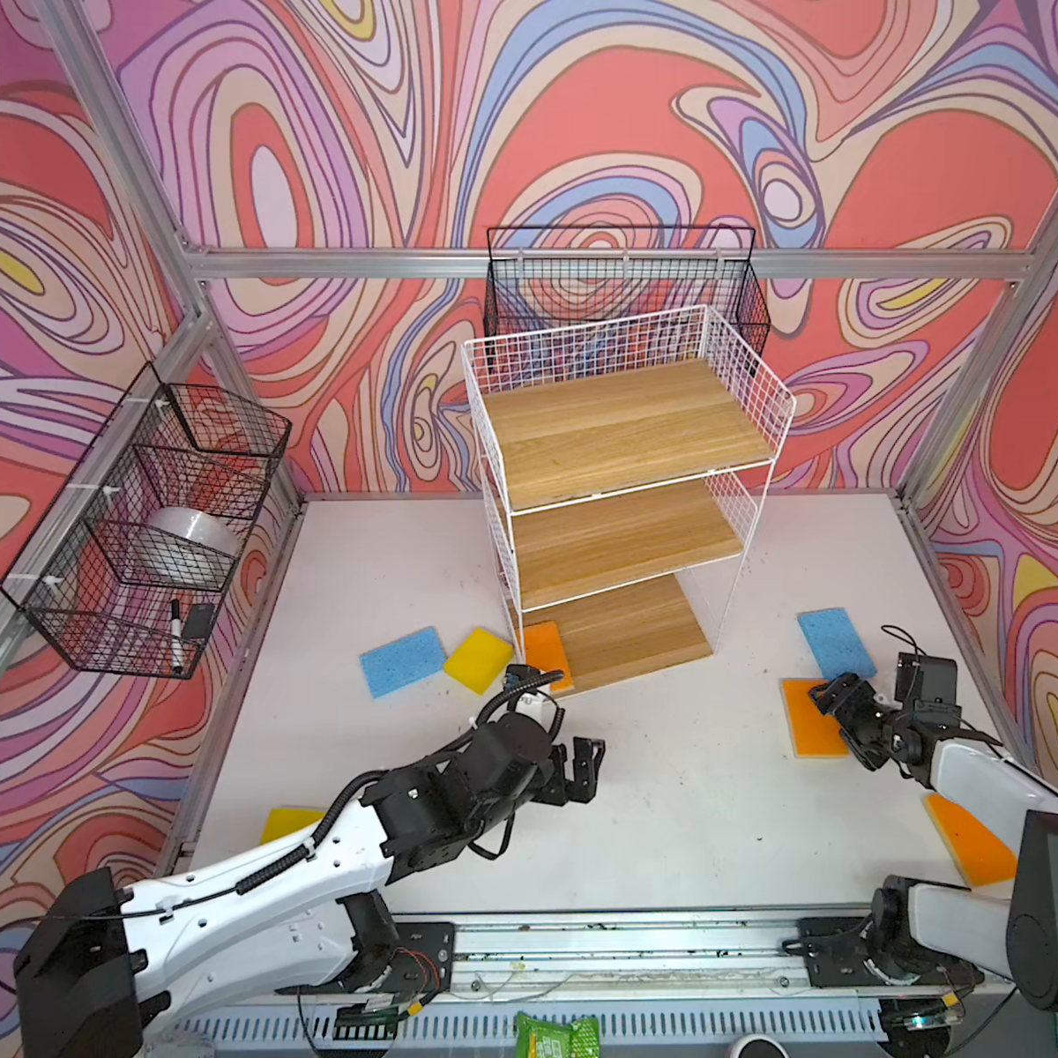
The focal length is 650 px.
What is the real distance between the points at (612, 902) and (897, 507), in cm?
91.2
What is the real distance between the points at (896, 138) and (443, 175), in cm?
59.2
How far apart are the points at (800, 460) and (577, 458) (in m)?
0.697
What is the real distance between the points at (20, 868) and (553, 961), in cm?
56.1
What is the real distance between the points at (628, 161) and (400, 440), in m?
0.591
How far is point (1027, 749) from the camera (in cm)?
96.4
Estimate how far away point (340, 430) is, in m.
1.154
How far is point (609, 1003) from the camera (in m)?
0.721
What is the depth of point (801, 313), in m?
1.020
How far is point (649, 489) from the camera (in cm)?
67.7
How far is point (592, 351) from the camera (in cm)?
77.5
